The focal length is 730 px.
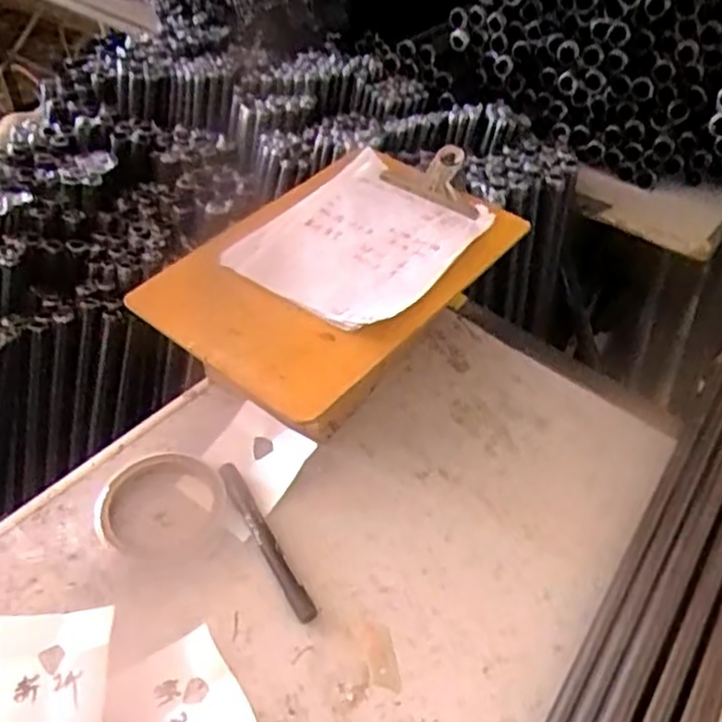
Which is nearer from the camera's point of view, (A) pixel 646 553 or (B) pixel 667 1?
(A) pixel 646 553

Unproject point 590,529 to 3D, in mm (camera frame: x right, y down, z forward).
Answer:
(173, 127, 548)

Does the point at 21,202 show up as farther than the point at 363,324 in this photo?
Yes

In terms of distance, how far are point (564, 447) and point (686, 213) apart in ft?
1.330

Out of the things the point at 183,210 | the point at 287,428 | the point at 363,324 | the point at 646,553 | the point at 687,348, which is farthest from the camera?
the point at 687,348

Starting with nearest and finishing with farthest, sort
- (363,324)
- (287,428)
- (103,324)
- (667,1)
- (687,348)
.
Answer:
1. (363,324)
2. (287,428)
3. (667,1)
4. (103,324)
5. (687,348)

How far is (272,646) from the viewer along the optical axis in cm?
48.5

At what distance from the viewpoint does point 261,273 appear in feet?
1.873

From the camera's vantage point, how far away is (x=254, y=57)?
3.470 feet

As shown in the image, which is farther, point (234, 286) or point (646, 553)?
point (234, 286)

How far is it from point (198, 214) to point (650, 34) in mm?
558

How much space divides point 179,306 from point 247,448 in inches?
5.09

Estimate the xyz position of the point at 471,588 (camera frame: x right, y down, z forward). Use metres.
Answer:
(0.079, 0.163, 0.519)

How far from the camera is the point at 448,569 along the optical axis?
0.528 metres

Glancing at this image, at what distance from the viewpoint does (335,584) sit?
0.515m

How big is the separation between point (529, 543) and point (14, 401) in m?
0.552

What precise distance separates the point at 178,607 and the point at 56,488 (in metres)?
0.144

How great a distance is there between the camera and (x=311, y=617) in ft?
1.632

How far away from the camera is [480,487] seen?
0.575m

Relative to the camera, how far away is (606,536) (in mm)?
544

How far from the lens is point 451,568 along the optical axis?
1.734ft

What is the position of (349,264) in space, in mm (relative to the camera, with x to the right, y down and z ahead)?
(-9, -77, 577)

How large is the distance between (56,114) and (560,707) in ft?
3.161
